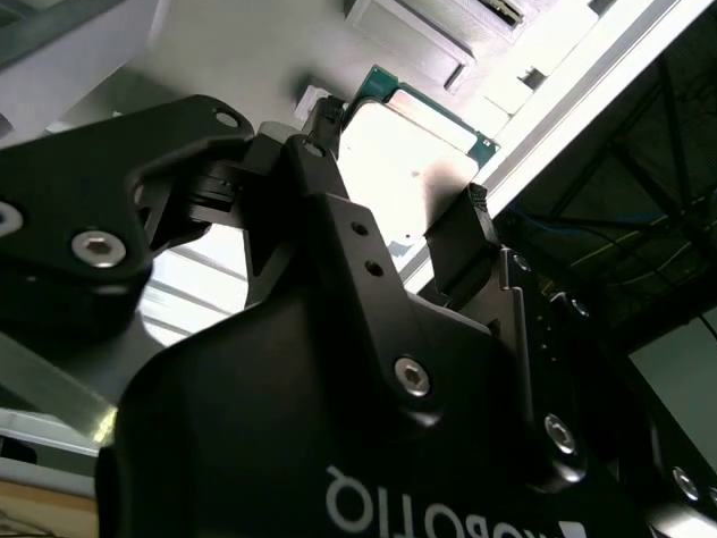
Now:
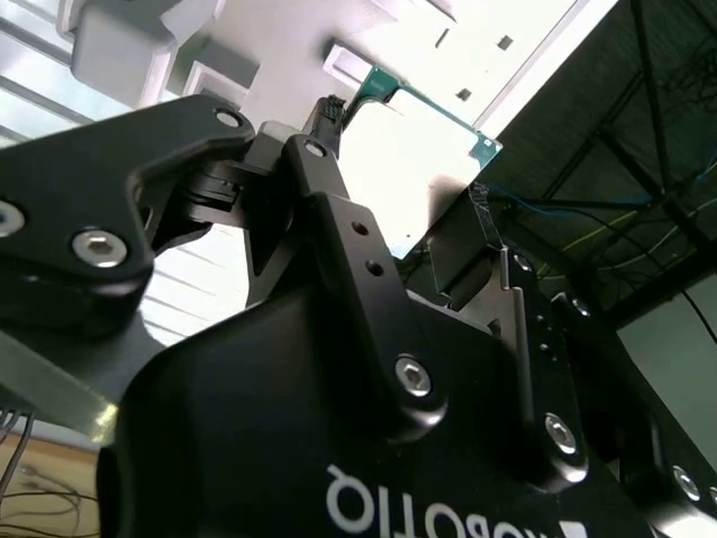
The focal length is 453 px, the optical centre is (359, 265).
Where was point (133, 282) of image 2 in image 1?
on the gripper
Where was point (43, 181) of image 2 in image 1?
on the gripper
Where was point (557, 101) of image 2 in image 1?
hidden
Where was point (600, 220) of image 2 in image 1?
[610, 238]
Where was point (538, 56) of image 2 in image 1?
[579, 98]
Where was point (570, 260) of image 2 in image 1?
[577, 277]
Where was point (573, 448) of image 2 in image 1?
on the gripper
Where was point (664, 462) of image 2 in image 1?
on the gripper
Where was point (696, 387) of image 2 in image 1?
[714, 419]
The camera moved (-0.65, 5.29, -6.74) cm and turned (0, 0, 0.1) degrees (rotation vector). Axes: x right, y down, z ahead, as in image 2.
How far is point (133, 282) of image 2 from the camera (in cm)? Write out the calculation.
In image 1: it moves with the camera, so can't triangulate
Depth ≈ 6.2 cm
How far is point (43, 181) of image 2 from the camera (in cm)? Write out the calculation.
In image 1: it moves with the camera, so can't triangulate
Depth ≈ 6.7 cm
